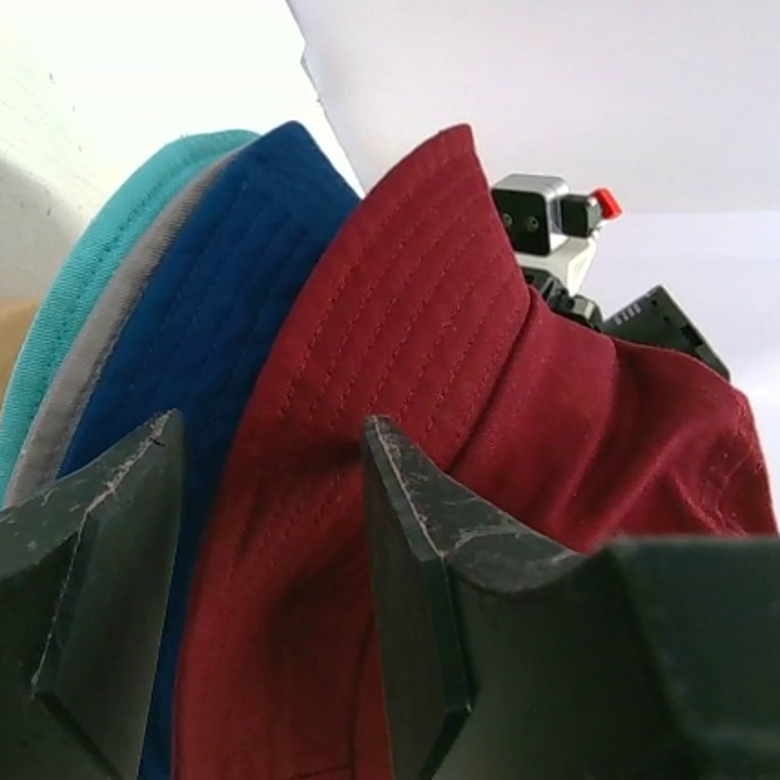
From the camera's view, which side of the royal blue hat seen at (221, 307) should you push, right or left, to slide it toward the grey hat seen at (99, 343)? Answer: right
Between the royal blue hat seen at (221, 307) and the image centre, which has the larger pixel x-coordinate, the object or the centre? Answer: the centre
